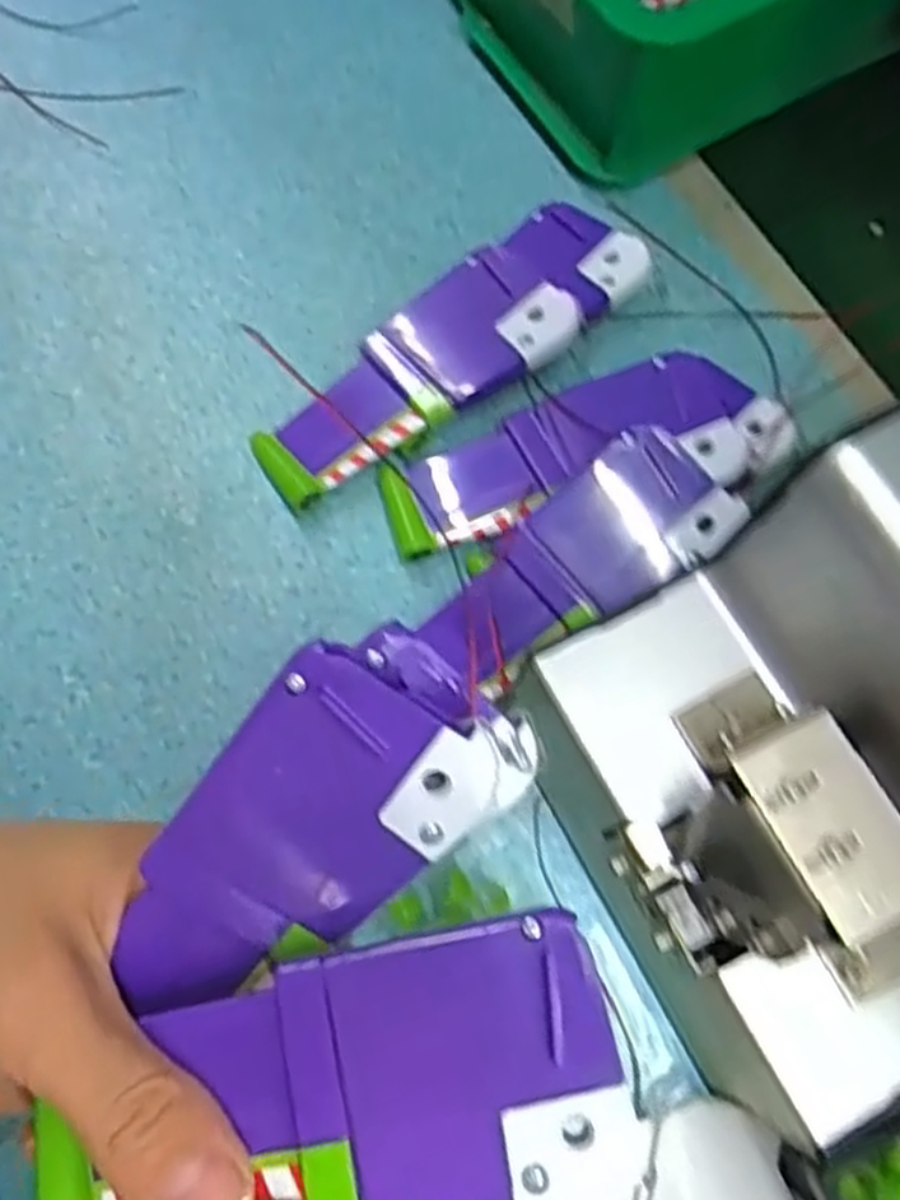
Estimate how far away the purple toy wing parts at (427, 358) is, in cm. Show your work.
Edges: (268, 479), (635, 235)
Actual size ≈ 16.2 cm
Size in pixels = √((635 - 268)² + (479 - 235)²) = 441 px
Focal length ≈ 970 px
Depth = focal length × actual size / size in pixels = 970 × 16.2 / 441 = 35.6 cm
